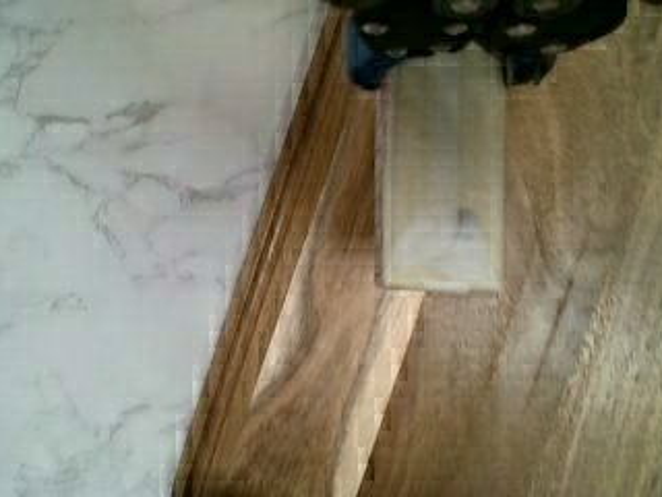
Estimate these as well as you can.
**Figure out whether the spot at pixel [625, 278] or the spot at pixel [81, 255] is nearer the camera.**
spot at pixel [625, 278]

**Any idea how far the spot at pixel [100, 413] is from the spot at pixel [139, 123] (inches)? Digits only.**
6.4

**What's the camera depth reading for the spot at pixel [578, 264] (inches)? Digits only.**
11.8

